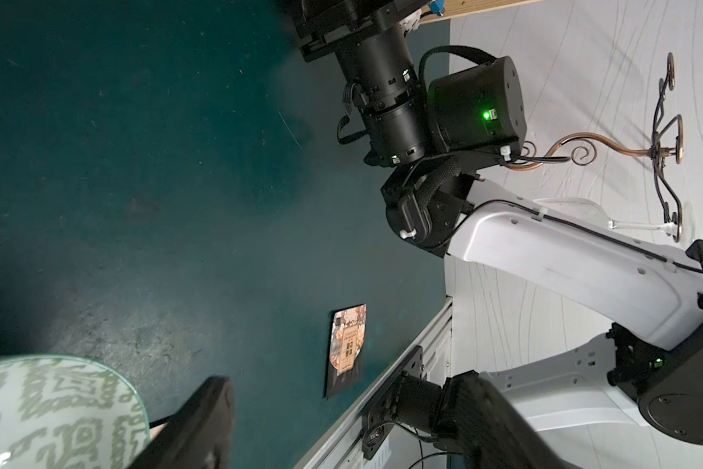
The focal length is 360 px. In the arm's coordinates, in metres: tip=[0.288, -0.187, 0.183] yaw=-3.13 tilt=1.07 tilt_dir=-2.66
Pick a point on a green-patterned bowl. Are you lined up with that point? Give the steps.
Green-patterned bowl: pixel (2, 440)
Going straight down, the gripper lands at: (61, 289)
Offset right in the picture ≈ -0.028 m
Offset up in the picture ≈ -0.057 m
Picture right, in the arm's axes = (cos(yaw), sin(yaw)) = (cos(-3.13), sin(-3.13)) = (-1.000, -0.012)
Picture up, in the arm's axes = (-sin(yaw), cos(yaw)) = (0.012, -1.000)
Move = offset right × picture right + offset up × picture up = -0.028 × (-1.000, -0.012) + (-0.057) × (0.012, -1.000) = (0.027, 0.057) m
Goal = tip + move = (0.288, -0.187) + (0.027, 0.057) = (0.315, -0.130) m
Distance to move = √(0.027² + 0.057²) = 0.063 m
Lined up (within 0.02 m)? 0.063 ≥ 0.02, so no
